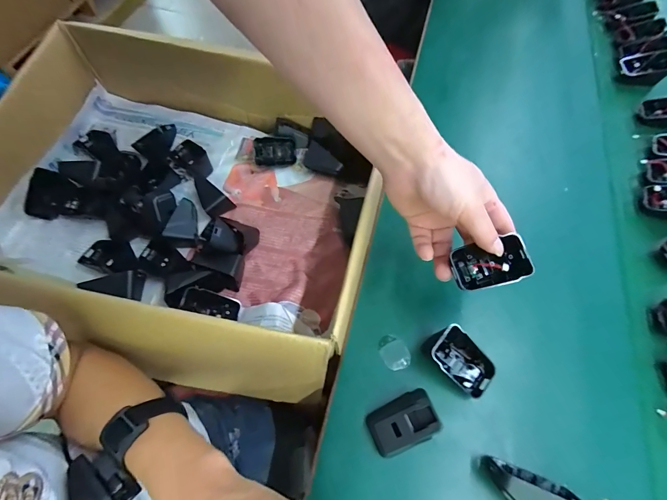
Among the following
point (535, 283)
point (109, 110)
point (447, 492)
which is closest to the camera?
point (447, 492)

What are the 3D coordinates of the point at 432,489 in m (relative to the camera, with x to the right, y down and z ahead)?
(0.093, 0.224, 0.300)

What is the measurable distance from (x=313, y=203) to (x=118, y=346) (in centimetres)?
30.5

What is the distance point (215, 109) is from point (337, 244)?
34.4 centimetres

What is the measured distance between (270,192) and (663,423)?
21.17 inches

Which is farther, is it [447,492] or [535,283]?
[535,283]

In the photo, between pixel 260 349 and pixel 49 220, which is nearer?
pixel 260 349

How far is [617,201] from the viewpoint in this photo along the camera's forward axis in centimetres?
44.5

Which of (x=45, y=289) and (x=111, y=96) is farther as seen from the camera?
(x=111, y=96)

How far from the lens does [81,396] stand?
29.3 cm

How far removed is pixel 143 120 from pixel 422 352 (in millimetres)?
582

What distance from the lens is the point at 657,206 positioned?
0.417m

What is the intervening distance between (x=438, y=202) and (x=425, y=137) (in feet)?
0.177

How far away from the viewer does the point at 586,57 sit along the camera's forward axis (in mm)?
567

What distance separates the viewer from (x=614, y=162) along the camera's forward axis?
0.469m

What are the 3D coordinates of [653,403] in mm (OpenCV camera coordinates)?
(327, 156, 326)

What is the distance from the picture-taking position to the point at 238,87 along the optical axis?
0.511 m

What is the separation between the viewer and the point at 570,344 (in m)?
0.353

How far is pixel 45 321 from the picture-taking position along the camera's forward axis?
11.14 inches

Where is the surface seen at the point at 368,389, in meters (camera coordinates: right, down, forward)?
(0.036, 0.145, 0.333)

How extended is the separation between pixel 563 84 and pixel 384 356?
55.0 cm

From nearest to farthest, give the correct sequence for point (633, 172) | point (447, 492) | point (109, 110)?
point (447, 492), point (633, 172), point (109, 110)

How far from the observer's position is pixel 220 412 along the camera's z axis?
18.25 inches
